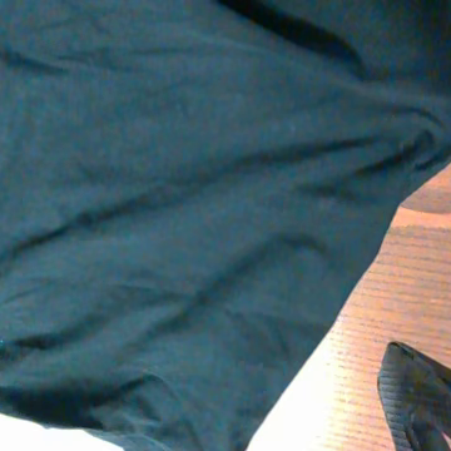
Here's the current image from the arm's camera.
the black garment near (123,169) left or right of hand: left
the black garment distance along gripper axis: 14.1 centimeters
